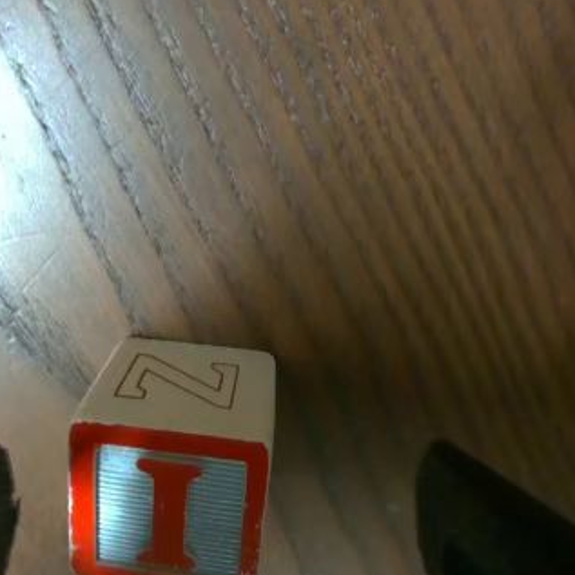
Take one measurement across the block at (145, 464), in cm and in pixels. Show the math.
Actual size ≈ 2.8 cm
Opposite edges: (70, 457), (267, 477)
Size in the image = √((267 - 70)² + (477 - 457)²) = 198 px
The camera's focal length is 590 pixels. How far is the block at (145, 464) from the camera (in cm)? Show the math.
Depth = focal length · actual size / size in the image = 590 · 2.8 / 198 = 8.3 cm
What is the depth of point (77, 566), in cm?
9.1
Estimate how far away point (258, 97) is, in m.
0.097
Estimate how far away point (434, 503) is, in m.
0.087
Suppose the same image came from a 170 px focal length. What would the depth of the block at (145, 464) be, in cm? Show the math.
Depth = focal length · actual size / size in the image = 170 · 2.8 / 198 = 2.4 cm
